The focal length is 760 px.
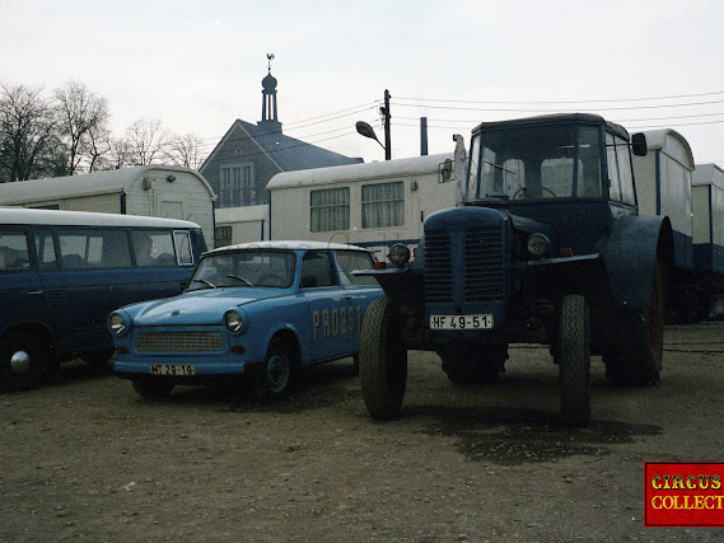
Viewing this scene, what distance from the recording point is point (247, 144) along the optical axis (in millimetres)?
45678

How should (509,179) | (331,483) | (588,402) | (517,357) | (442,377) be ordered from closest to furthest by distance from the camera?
1. (331,483)
2. (588,402)
3. (509,179)
4. (442,377)
5. (517,357)

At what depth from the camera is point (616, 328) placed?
7.28 metres

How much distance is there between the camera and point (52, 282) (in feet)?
29.8

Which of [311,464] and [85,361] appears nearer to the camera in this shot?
[311,464]

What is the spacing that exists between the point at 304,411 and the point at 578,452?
2774 millimetres

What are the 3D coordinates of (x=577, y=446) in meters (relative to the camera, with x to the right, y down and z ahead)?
(1.52, 1.24, 5.39)

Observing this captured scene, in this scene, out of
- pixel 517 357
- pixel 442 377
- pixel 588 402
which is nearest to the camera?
pixel 588 402

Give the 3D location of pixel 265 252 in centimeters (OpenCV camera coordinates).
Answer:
(-108, -21, 851)

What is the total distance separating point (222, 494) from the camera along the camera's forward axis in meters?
4.49

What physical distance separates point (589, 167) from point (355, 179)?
32.4 ft

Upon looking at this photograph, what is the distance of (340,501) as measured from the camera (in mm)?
4271

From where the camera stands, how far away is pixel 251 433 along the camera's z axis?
6.21 meters

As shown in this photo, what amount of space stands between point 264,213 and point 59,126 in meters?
29.2

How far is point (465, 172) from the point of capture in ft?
26.0

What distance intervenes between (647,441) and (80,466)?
13.1ft

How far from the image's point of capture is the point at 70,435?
20.6 feet

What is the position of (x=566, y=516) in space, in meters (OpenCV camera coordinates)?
(1.05, 1.25, 3.88)

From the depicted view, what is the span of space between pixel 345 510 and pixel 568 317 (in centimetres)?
264

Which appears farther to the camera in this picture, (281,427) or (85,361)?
(85,361)

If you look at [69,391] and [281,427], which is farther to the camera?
[69,391]

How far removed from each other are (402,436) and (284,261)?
310cm

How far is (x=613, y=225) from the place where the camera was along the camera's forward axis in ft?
24.5
